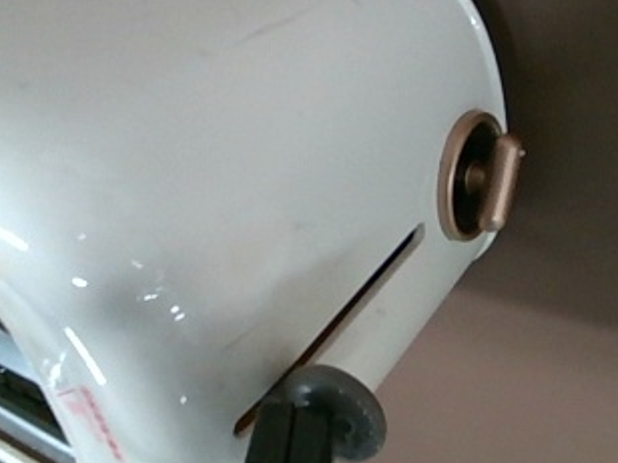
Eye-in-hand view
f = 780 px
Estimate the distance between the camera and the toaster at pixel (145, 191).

approx. 15.7 cm

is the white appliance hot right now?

Can't tell its temperature from a photo.

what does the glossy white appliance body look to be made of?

Painted metal or glossy plastic

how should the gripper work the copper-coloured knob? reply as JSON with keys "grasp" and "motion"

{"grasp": "pinch the raised bar from both sides", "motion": "twist gently about the knob's axis, stop if it resists"}

